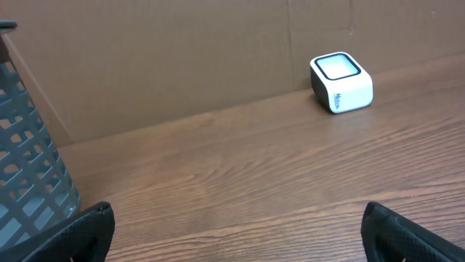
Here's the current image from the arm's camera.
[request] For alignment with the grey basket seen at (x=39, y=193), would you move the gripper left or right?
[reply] left
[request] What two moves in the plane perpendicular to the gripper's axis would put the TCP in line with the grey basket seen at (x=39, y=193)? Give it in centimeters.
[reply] left 22.6 centimeters, down 11.2 centimeters
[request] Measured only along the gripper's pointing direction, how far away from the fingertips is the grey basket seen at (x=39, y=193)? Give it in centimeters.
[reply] 14.1 centimeters
